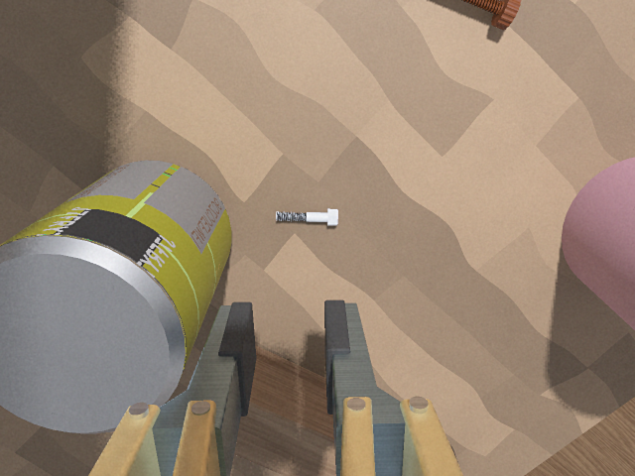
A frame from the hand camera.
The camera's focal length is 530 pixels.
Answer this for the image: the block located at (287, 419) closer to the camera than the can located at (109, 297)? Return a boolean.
False
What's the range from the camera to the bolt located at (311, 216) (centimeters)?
26.1 centimeters
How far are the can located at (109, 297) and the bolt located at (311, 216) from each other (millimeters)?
120 millimeters
